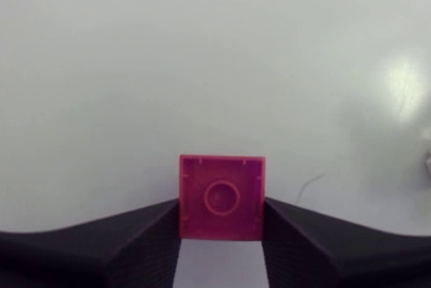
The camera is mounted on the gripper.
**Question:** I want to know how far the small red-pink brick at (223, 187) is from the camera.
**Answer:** 3.9 in

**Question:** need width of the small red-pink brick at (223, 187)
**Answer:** 1.2 in

